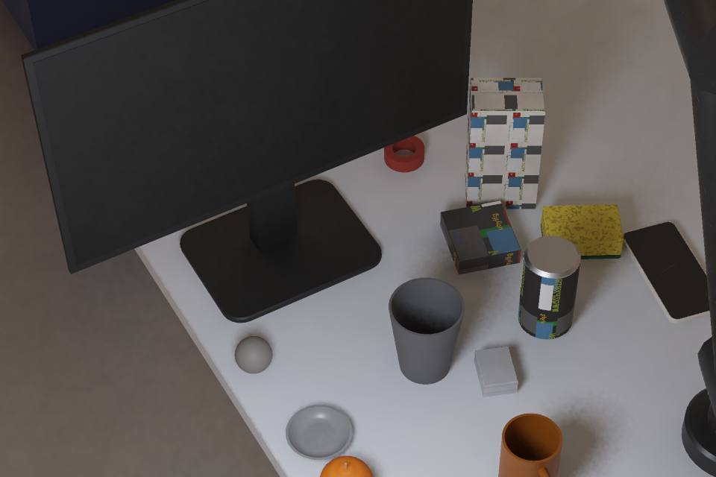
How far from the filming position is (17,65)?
10.535 feet

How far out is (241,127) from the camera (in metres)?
1.863

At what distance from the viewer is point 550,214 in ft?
6.708

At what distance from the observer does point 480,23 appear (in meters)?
2.347

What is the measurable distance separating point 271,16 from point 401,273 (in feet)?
1.364

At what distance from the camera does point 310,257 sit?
6.682ft

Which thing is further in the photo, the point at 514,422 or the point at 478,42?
the point at 478,42

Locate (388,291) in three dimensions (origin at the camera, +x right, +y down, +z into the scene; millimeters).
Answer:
(38, 65, 2011)

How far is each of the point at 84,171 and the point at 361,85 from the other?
0.350m

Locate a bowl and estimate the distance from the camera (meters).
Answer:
[318, 432], 1.865 meters

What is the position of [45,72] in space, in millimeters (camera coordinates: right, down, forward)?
(-321, -170, 1662)

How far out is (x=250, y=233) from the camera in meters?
2.047

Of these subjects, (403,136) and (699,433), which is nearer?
(699,433)

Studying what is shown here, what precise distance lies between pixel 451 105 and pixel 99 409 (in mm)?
936

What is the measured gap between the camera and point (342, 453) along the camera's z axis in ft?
6.071

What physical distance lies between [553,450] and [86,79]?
2.135 feet

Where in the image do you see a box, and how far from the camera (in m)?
(504, 141), 2.010 m

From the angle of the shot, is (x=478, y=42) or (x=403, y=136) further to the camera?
(x=478, y=42)

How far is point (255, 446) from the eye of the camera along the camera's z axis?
259.7cm
